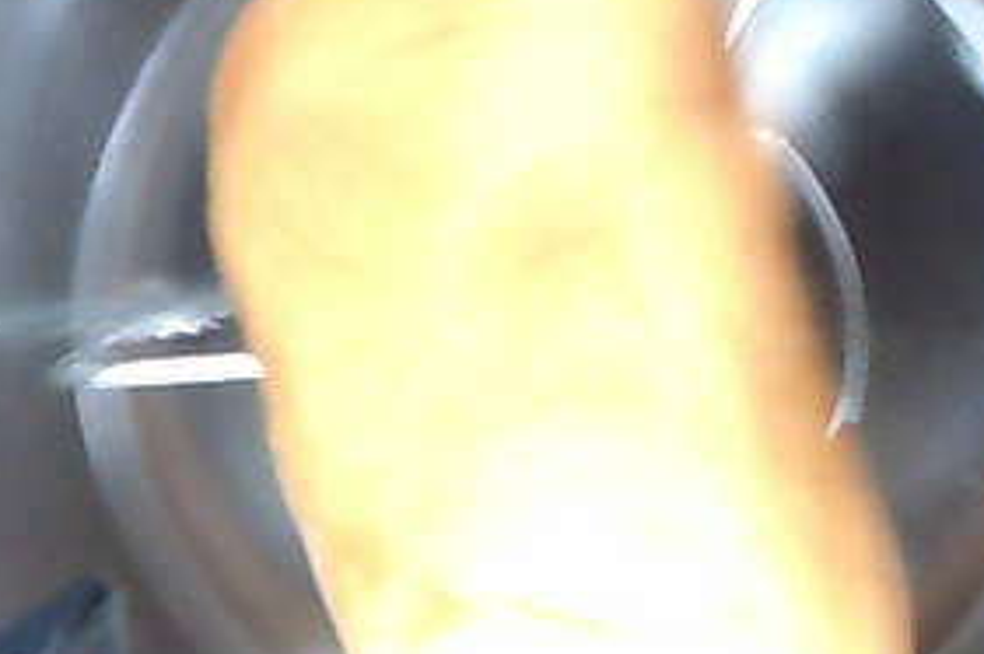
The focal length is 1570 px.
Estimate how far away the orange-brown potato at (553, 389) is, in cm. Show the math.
Actual size ~ 4.7 cm
Edges: (277, 475), (812, 309)
Size in the image = sqrt((812 - 277)**2 + (475 - 309)**2) = 560 px
Depth = focal length * actual size / size in the image = 1570 * 4.7 / 560 = 13.2 cm
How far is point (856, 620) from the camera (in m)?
0.13
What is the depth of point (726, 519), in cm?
12.8
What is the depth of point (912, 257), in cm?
20.1
